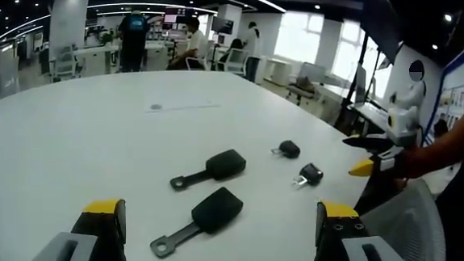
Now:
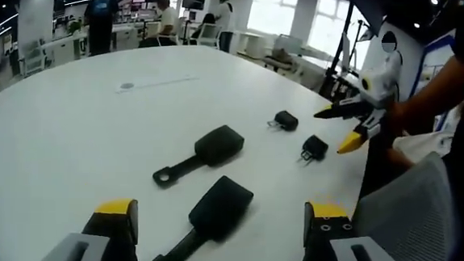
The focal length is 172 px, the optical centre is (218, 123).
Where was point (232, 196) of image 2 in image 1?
[226, 203]
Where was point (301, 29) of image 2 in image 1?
[326, 56]
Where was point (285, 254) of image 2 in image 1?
[263, 255]
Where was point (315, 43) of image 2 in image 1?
[339, 71]
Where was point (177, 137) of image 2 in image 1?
[193, 155]
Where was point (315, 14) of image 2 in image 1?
[339, 41]
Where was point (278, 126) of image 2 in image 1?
[281, 154]
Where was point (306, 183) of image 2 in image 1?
[295, 202]
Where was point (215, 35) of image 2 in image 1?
[242, 61]
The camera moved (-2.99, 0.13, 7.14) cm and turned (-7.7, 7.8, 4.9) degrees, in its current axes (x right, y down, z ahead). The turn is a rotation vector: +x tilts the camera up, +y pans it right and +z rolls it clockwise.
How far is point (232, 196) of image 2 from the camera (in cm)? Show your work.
In image 1: (226, 203)
Lens distortion: too large to triangulate
Depth ≈ 19.0 cm
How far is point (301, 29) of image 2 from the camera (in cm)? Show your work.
In image 1: (326, 56)
Lens distortion: too large to triangulate
Depth ≈ 412.8 cm
